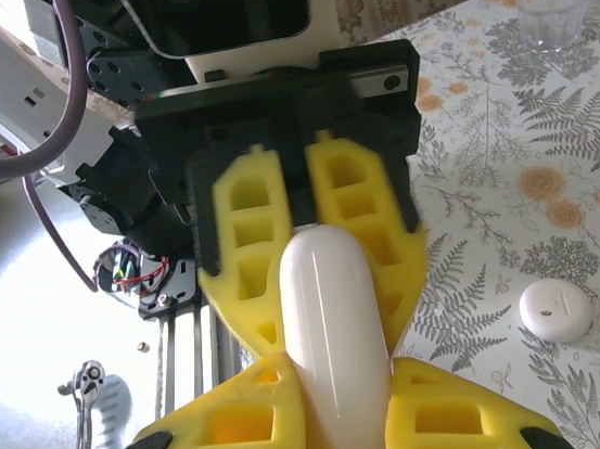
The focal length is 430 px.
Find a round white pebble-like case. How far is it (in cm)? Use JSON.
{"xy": [554, 310], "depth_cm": 30.8}
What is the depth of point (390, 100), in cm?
15.6
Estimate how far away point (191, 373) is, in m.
0.39
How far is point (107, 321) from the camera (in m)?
0.47
